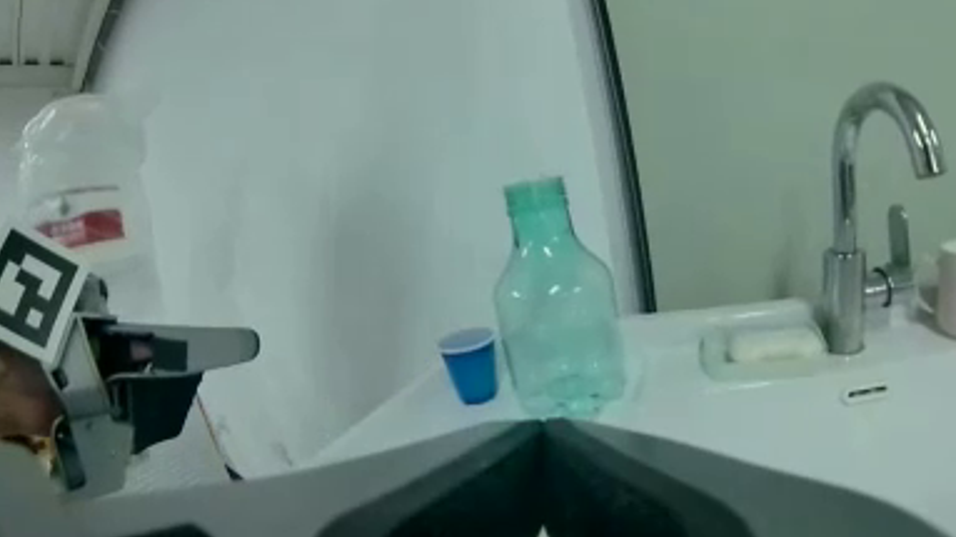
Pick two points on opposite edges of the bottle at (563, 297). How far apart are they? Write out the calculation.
Physical span ≈ 12.0 cm
Edge pixels: (498, 306), (615, 291)
Span in pixels = √((615 − 498)² + (306 − 291)²) = 118 px
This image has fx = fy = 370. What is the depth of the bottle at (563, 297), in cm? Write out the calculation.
Distance from the camera = focal length × physical span ÷ span in pixels = 370 × 12.0 ÷ 118 = 37.6 cm
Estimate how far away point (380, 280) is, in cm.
64.2
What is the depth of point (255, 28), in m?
0.724
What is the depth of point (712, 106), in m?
0.522
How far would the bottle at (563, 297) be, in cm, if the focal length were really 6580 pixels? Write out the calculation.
Distance from the camera = focal length × physical span ÷ span in pixels = 6580 × 12.0 ÷ 118 = 669.2 cm
